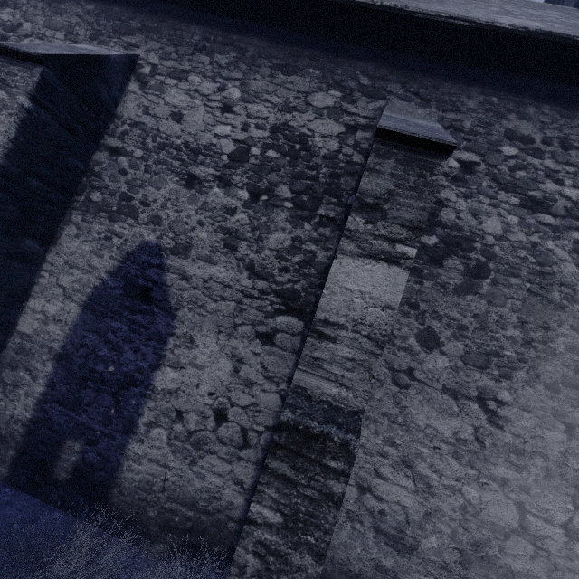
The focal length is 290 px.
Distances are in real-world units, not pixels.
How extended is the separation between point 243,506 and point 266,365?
1556 mm

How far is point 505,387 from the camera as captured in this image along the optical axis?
3180 millimetres

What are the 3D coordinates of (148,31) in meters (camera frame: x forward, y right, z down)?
(4.30, -2.09, -3.83)

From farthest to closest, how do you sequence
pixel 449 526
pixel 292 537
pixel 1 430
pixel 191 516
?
pixel 1 430
pixel 191 516
pixel 449 526
pixel 292 537

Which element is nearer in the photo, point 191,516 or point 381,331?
point 381,331

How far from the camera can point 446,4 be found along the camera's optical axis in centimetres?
618

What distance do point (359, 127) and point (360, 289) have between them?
2.56m

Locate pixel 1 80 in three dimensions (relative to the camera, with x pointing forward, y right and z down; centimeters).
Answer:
(319, -317, -231)

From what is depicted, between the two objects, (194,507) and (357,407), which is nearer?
(357,407)

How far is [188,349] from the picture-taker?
11.6 feet

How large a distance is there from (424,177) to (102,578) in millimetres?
4449

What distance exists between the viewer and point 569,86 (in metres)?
3.62

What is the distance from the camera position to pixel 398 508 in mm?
3100

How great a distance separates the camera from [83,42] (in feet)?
14.3

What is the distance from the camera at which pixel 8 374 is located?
3.70 metres

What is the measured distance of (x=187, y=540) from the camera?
3.23 metres

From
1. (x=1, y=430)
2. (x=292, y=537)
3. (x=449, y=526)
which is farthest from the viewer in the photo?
(x=1, y=430)

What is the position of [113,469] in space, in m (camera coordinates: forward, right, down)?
(3.42, -2.08, 2.12)

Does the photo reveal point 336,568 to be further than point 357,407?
Yes

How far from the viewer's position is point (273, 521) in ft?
6.80

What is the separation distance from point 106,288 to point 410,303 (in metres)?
3.82

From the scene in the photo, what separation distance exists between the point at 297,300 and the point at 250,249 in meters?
0.89

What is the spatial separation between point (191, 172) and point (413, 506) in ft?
15.7
